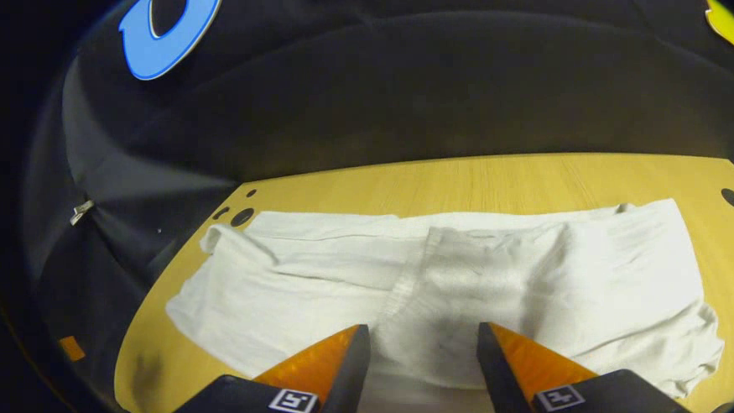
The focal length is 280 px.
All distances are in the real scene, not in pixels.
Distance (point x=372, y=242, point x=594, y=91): 386 mm.
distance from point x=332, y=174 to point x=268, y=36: 299 mm.
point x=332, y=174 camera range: 490 mm.
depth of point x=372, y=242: 282 mm.
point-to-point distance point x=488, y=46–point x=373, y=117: 202 mm.
